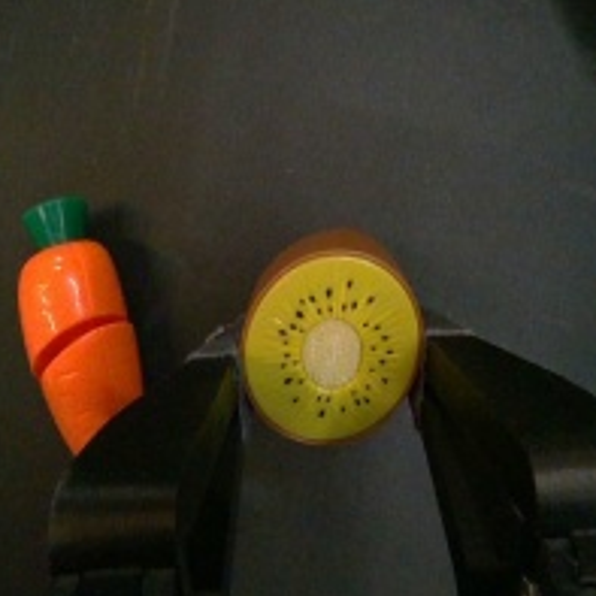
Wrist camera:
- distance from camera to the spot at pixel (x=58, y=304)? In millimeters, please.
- 144 mm.
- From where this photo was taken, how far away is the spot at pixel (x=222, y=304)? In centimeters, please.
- 17.6 cm.
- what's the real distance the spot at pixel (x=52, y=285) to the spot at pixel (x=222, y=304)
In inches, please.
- 2.2 in.
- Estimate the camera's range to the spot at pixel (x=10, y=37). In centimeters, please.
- 17.3 cm.
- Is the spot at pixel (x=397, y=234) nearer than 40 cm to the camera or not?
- Yes.
